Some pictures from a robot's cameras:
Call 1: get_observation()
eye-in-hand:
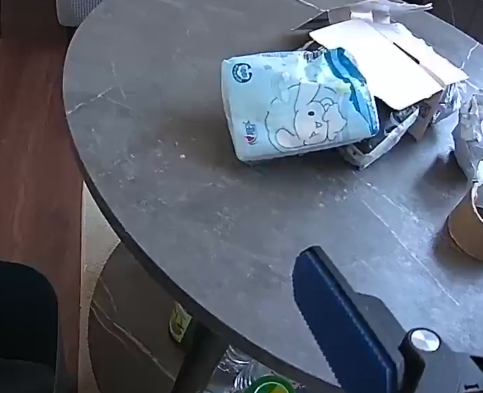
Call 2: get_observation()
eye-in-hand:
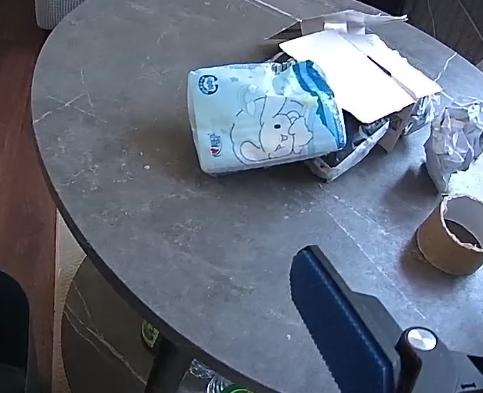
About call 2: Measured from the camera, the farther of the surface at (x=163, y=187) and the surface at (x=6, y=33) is the surface at (x=6, y=33).
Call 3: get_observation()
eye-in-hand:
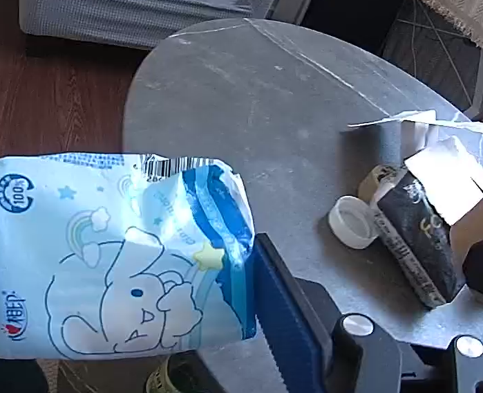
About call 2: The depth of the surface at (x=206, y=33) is 32.3 cm.
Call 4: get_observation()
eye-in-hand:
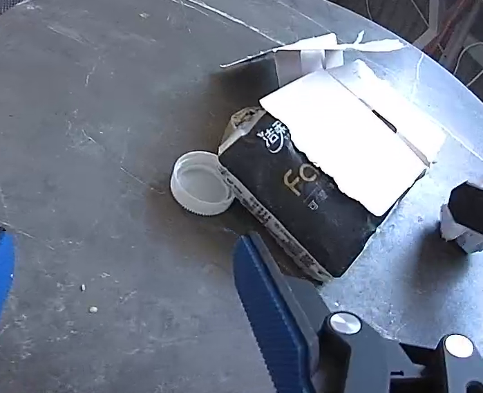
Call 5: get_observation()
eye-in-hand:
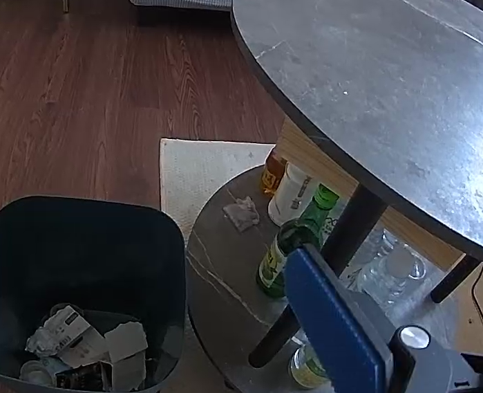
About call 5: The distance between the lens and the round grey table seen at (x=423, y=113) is 29.3 cm.
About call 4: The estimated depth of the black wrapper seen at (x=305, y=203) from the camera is 17.5 cm.
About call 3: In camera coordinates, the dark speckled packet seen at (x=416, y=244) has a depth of 21.5 cm.
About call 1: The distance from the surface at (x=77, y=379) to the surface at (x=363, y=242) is 54.5 cm.
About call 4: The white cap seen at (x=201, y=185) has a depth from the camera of 19.4 cm.
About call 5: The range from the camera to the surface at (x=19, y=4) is 122.7 cm.
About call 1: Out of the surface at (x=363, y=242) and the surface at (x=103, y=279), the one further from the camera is the surface at (x=103, y=279).
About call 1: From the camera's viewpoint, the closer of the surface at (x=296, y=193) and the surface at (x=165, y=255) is the surface at (x=165, y=255).
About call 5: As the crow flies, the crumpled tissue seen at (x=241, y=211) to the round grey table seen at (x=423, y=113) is 43.4 cm.
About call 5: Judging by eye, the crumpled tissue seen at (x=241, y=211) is 69.7 cm from the camera.
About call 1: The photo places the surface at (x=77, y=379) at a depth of 57.6 cm.
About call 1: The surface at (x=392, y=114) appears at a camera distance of 22.2 cm.
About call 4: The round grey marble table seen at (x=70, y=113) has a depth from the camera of 20.0 cm.
